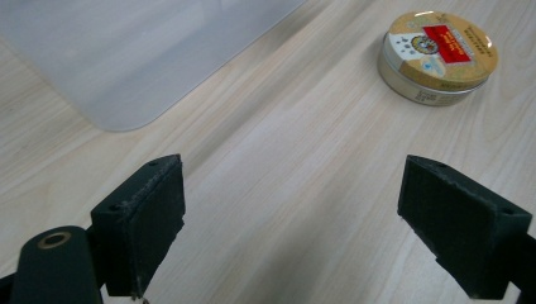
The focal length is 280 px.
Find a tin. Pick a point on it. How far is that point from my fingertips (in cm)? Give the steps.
Where the fingertips would meet: at (291, 170), depth ≈ 11.4 cm
Tin: at (438, 57), depth ≈ 17.4 cm
Forward = object depth - fingertip depth = 17.4 - 11.4 = 6.0 cm
Right of the fingertips ≈ 9.9 cm
Down from the fingertips ≈ -6.8 cm
Straight-line distance = √(forward² + right² + down²) = √(6.0² + 9.9² + (-6.8)²) = 13.4 cm
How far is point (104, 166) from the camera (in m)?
0.158
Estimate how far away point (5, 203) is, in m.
0.146
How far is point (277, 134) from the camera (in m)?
0.170
